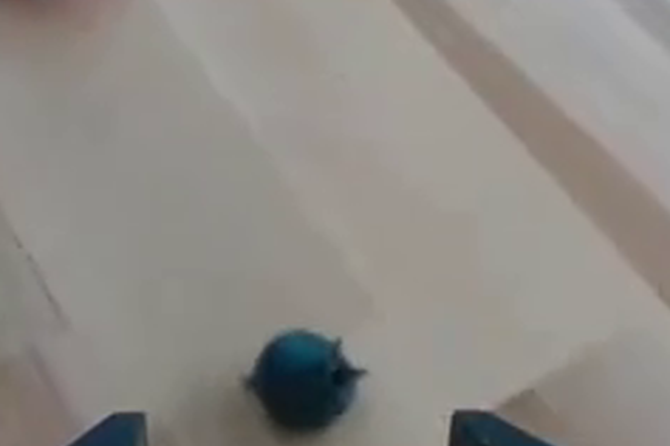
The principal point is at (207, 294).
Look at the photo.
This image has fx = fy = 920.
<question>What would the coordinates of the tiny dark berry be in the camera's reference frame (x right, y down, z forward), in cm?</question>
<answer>(1.1, 1.3, 13.7)</answer>
